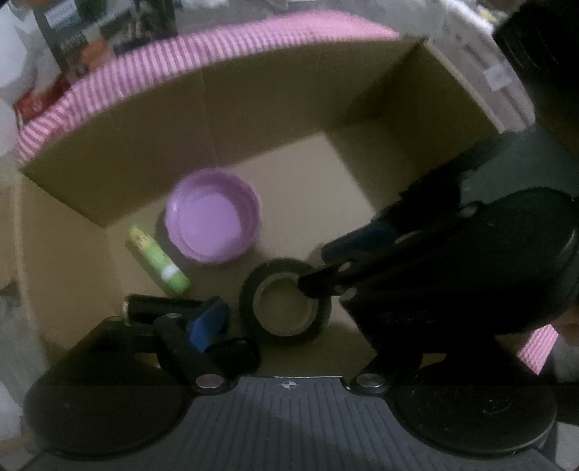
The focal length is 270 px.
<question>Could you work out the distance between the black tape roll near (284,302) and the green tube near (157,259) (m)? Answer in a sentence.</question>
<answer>The estimated distance from the green tube near (157,259) to the black tape roll near (284,302) is 0.092 m.</answer>
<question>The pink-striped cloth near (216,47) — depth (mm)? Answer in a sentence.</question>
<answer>In this image, the depth of the pink-striped cloth near (216,47) is roughly 233 mm.</answer>
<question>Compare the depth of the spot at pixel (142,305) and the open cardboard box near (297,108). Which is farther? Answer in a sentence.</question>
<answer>For the spot at pixel (142,305) versus the open cardboard box near (297,108), the deeper object is the open cardboard box near (297,108).</answer>
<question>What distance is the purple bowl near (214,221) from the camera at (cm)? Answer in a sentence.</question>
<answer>From where the picture was taken, the purple bowl near (214,221) is about 18.8 cm away.</answer>
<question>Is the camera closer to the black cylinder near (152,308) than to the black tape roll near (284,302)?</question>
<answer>yes</answer>
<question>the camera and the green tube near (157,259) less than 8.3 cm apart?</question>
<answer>no</answer>
